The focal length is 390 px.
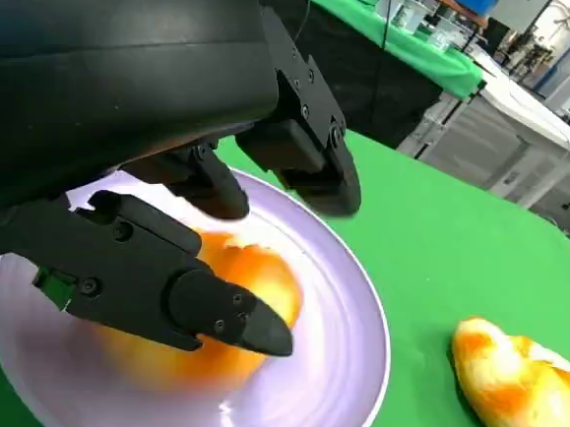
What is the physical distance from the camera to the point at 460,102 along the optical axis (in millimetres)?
940

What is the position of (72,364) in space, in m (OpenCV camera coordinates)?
(-0.086, 0.061, 0.154)

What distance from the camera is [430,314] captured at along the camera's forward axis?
0.290m

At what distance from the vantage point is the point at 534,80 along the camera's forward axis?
4958 millimetres

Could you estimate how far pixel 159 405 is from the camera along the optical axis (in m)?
0.160

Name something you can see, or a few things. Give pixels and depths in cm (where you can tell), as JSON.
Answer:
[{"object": "plate", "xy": [330, 375], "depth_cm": 20.6}, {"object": "bread", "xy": [265, 280]}]

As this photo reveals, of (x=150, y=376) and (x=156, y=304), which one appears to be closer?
(x=156, y=304)

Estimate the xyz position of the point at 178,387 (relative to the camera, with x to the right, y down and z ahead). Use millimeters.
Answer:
(-46, 75, 164)

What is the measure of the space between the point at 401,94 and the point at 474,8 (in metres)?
0.264

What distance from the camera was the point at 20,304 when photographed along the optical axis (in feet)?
0.496

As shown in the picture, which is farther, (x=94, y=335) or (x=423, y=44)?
(x=423, y=44)

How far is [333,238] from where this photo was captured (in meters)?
0.264

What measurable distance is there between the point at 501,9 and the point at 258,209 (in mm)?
1054

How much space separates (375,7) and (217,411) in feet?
2.923

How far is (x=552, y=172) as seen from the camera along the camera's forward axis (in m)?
2.260

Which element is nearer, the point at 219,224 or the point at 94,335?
the point at 94,335

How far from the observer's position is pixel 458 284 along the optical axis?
13.35 inches

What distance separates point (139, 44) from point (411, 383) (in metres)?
0.237
